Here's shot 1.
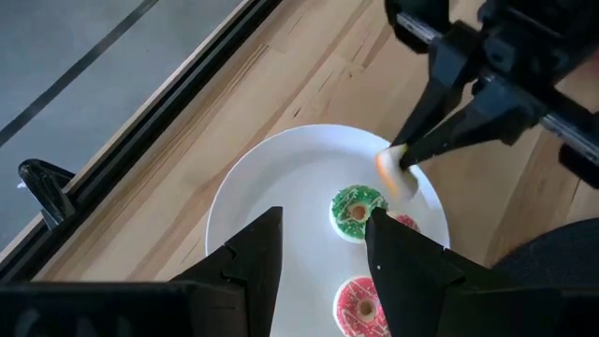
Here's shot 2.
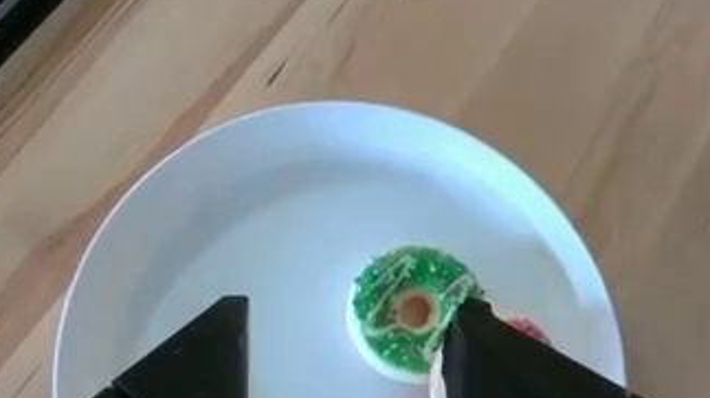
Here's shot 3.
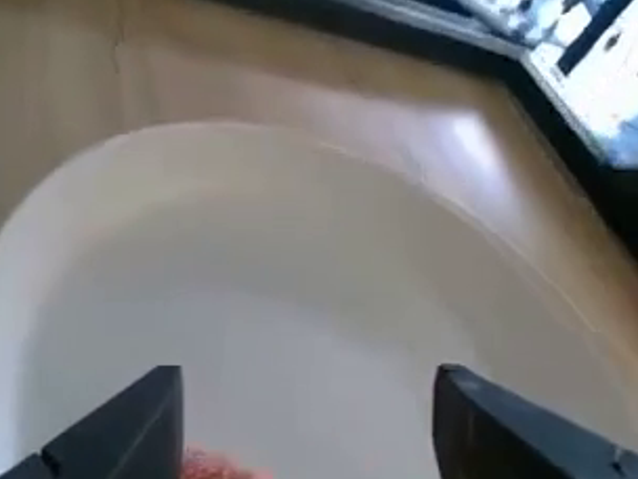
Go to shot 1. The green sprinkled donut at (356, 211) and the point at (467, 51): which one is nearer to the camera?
The point at (467, 51)

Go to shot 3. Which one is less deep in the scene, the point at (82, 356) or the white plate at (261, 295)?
The point at (82, 356)

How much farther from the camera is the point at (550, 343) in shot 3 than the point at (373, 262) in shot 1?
0.138 m

